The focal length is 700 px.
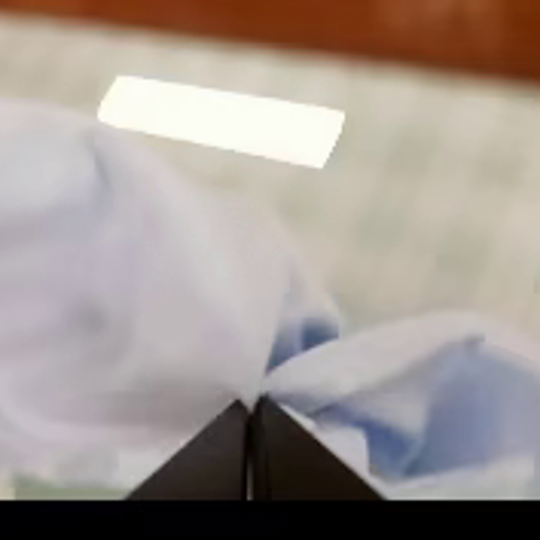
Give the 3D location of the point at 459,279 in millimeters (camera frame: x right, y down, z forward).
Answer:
(145, 7, 544)

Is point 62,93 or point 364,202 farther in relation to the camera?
point 62,93

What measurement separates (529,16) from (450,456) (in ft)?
1.34

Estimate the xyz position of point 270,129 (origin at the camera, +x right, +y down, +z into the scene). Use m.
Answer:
(0.000, -0.134, 0.668)

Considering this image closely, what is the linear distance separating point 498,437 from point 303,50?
42.4cm

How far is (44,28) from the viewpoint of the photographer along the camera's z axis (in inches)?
33.32

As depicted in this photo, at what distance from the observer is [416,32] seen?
0.67 m

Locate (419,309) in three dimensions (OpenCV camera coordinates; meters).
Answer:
(0.115, 0.031, 0.542)

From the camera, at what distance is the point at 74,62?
31.49 inches

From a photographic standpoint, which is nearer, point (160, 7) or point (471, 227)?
point (471, 227)

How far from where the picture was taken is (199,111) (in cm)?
70.8

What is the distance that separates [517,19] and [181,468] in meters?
0.61

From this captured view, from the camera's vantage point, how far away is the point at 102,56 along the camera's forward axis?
0.79 meters

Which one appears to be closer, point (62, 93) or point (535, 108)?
point (535, 108)

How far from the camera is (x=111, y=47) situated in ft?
2.60

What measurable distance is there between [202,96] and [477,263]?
0.34 m

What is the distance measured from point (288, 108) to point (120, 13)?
0.914 feet

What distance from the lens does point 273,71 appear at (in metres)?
0.70

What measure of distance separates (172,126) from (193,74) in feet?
0.22

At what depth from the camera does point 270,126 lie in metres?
0.67

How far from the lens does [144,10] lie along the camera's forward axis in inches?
31.70
